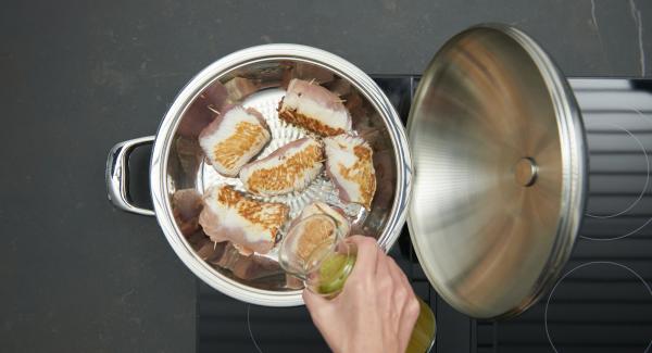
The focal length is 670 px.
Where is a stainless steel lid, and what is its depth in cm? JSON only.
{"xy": [494, 171], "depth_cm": 60.0}
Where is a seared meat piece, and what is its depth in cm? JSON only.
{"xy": [241, 219], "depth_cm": 71.7}
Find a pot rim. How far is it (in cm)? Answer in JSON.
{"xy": [224, 70], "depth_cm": 66.0}
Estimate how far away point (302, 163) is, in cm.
72.5
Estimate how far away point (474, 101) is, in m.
0.618
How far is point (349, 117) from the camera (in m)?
0.725
